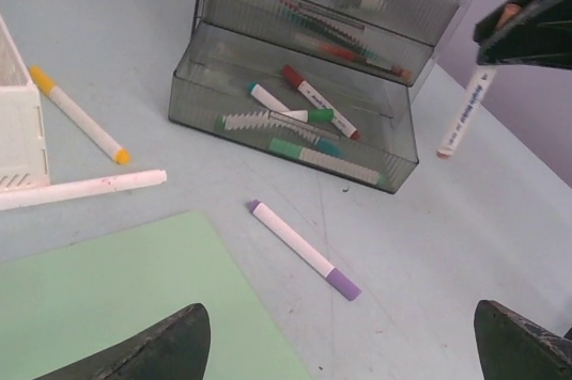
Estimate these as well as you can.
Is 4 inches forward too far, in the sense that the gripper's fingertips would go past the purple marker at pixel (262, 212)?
Nope.
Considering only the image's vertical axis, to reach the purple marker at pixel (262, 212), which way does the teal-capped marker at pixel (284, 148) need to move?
down
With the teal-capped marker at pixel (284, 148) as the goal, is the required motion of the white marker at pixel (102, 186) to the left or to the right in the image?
right
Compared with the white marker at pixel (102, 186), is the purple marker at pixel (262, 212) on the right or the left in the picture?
right
